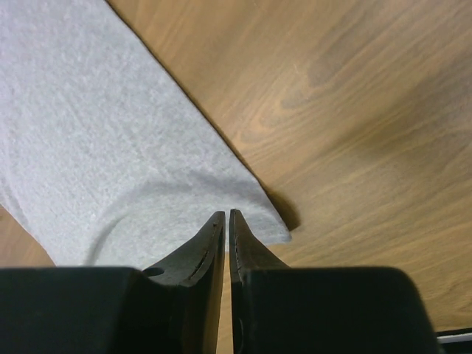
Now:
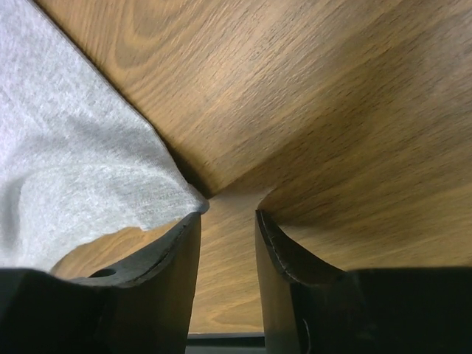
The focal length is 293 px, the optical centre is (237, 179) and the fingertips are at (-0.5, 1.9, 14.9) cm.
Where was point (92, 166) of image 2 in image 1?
[198, 205]
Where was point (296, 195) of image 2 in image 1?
[357, 228]
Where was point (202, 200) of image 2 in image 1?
[288, 232]
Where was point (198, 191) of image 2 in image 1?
[285, 225]
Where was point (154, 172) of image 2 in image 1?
[257, 211]
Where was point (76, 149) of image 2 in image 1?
[199, 193]
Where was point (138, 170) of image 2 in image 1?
[244, 209]
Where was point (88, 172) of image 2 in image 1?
[192, 210]
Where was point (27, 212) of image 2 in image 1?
[114, 243]
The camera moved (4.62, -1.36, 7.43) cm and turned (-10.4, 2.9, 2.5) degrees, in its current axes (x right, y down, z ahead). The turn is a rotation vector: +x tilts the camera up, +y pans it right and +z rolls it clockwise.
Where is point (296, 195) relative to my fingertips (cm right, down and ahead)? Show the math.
Match in image 1: (357, 228)
Lens distortion: small
Without the rotation = (357, 228) rotated by (10.4, -2.9, -2.5) degrees = (339, 169)
Disparity in x = 339 - 296 = 43 px
Pixels from centre = 339 - 237 = 102 px
Depth = (focal length * move right - pixels from centre * move ahead) / disparity = (293 * 4.62 - 102 * 7.43) / 43 = (1353.66 - 757.86) / 43 = 595.8 / 43 = 13.9 cm
Right of the camera = (x - centre x) * depth / focal length = (296 - 237) * 13.9 / 293 = 2.8 cm
Down from the camera = (y - centre y) * depth / focal length = (195 - 179) * 13.9 / 293 = 0.8 cm
From the fingertips = (right, down, depth) - fingertips = (2.8, 0.8, 13.9) - (-0.5, 1.9, 14.9) = (3.3, -1.1, -1.0) cm
Would closing now pinch that exact spot? maybe
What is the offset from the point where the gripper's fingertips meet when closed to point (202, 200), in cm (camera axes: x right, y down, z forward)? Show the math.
Match in image 1: (288, 232)
Lens distortion: small
Without the rotation = (288, 232) rotated by (10.4, -2.9, -2.5) degrees = (273, 176)
Disparity in x = 273 - 202 = 71 px
Pixels from centre = 273 - 237 = 36 px
Depth = (focal length * move right - pixels from centre * move ahead) / disparity = (293 * 4.62 - 36 * 7.43) / 71 = (1353.66 - 267.48) / 71 = 1086.18 / 71 = 15.3 cm
Right of the camera = (x - centre x) * depth / focal length = (202 - 237) * 15.3 / 293 = -1.8 cm
Down from the camera = (y - centre y) * depth / focal length = (200 - 179) * 15.3 / 293 = 1.1 cm
From the fingertips = (right, down, depth) - fingertips = (-1.8, 1.1, 15.3) - (-0.5, 1.9, 14.9) = (-1.3, -0.8, 0.4) cm
Would closing now pinch that exact spot? maybe
